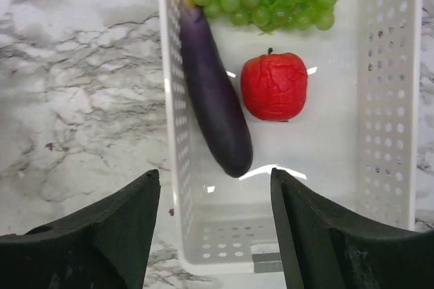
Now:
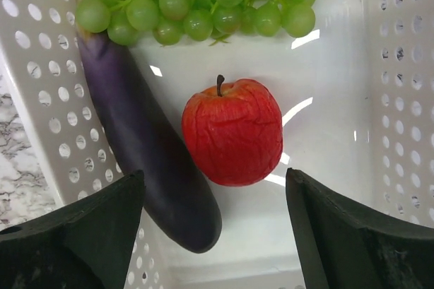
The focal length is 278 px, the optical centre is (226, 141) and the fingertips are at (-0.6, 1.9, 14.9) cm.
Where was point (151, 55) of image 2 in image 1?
[221, 34]
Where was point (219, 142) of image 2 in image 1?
[275, 77]
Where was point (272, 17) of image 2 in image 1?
[308, 17]
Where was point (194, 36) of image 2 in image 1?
[258, 21]
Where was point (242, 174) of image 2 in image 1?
[284, 105]
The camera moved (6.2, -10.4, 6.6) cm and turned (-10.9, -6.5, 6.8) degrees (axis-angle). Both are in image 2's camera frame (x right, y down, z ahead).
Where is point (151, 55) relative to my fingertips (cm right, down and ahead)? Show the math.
Same point in image 1: (221, 34)
Lens distortion: small
Corrected for the turn = (221, 34) rotated by (10.9, 6.5, -6.8) degrees = (236, -33)
Shift in y = -33 - 55 = -88 px
Pixels from centre = -33 - 141 = -174 px
Depth = (focal length · move down - pixels from centre · move ahead) / shift = (278 · (-10.4) - (-174) · 6.6) / (-88) = (-2891.2 - (-1148.4)) / (-88) = -1742.8 / (-88) = 19.8 cm
Right of the camera = (x - centre x) · depth / focal length = (151 - 226) · 19.8 / 278 = -5.3 cm
Down from the camera = (y - centre y) · depth / focal length = (55 - 141) · 19.8 / 278 = -6.1 cm
From the fingertips = (right, down, depth) - fingertips = (-5.3, -6.1, 19.8) - (-0.6, 1.9, 14.9) = (-4.7, -8.0, 4.9) cm
Between the fingers? no
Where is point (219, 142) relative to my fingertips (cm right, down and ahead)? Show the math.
Same point in image 1: (275, 77)
Lens distortion: small
Corrected for the turn = (275, 77) rotated by (10.9, 6.5, -6.8) degrees = (301, 7)
Shift in y = 7 - 142 = -135 px
Pixels from centre = 7 - 141 = -134 px
Depth = (focal length · move down - pixels from centre · move ahead) / shift = (278 · (-10.4) - (-134) · 6.6) / (-135) = (-2891.2 - (-884.4)) / (-135) = -2006.8 / (-135) = 14.9 cm
Right of the camera = (x - centre x) · depth / focal length = (219 - 226) · 14.9 / 278 = -0.4 cm
Down from the camera = (y - centre y) · depth / focal length = (142 - 141) · 14.9 / 278 = 0.1 cm
From the fingertips = (right, down, depth) - fingertips = (-0.4, 0.1, 14.9) - (-0.6, 1.9, 14.9) = (0.2, -1.8, 0.0) cm
Between the fingers? maybe
